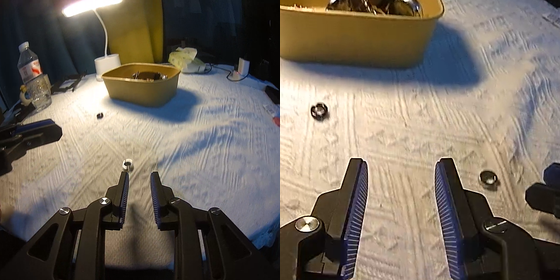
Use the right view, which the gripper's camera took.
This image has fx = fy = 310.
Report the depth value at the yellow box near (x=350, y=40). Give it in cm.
24

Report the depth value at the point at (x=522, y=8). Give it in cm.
44

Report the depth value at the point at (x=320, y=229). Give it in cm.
8

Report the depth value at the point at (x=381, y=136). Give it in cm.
22

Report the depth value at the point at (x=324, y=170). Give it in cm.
19

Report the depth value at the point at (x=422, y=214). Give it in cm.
18

